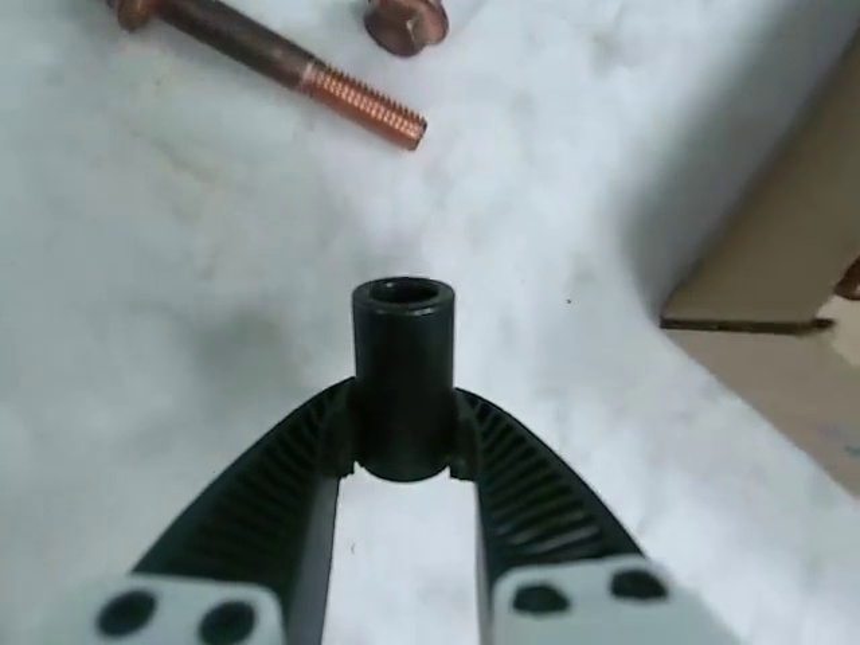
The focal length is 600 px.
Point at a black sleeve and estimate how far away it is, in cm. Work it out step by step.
Location: (405, 350)
Edges: (403, 277), (405, 481)
Apparent size = √((405 - 403)² + (481 - 277)²) = 204 px
True size ≈ 4.1 cm
Distance = focal length · true size / apparent size = 600 · 4.1 / 204 = 12.1 cm
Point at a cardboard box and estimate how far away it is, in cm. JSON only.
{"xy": [793, 324], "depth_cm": 11.3}
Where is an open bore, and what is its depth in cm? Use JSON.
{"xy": [405, 294], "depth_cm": 12.5}
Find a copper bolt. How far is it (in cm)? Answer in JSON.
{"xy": [270, 69], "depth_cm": 13.1}
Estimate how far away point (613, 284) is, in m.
0.153
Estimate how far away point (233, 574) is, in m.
0.081
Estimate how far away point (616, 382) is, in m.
0.152
